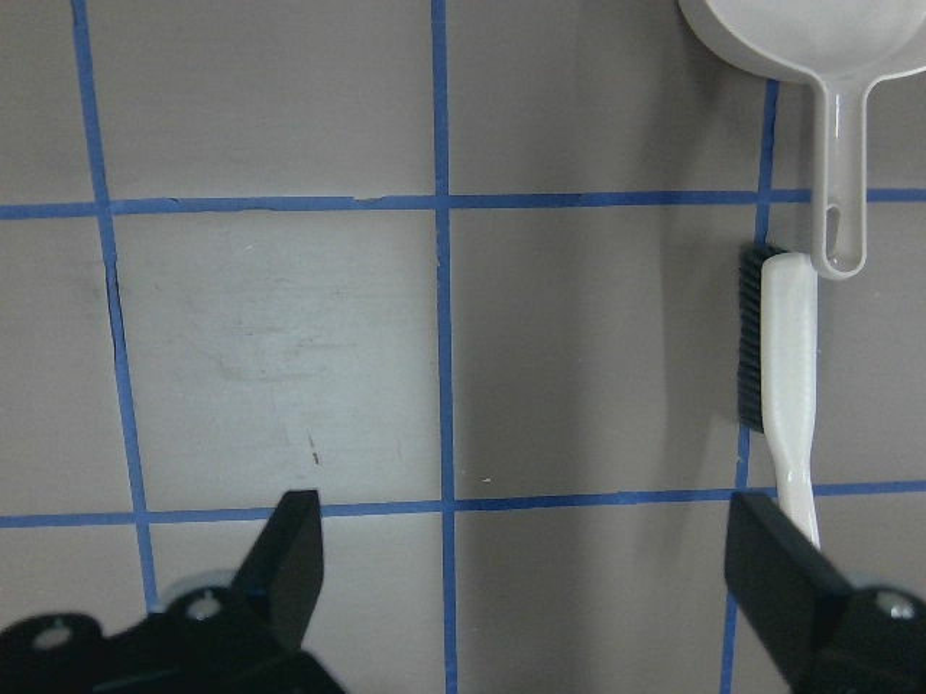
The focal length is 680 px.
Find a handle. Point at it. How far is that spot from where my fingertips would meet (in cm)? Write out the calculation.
Where the fingertips would meet: pixel (524, 509), depth: about 15.9 cm
Handle: pixel (841, 191), depth: about 43.1 cm
Forward = object depth - fingertip depth = 43.1 - 15.9 = 27.2 cm
Right of the fingertips: about 22.2 cm
Down from the fingertips: about -13.7 cm
Straight-line distance = sqrt(forward^2 + right^2 + down^2) = sqrt(27.2^2 + 22.2^2 + (-13.7)^2) = 37.7 cm
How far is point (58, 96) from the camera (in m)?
0.461
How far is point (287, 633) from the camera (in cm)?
8.3
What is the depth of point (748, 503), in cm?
13.5
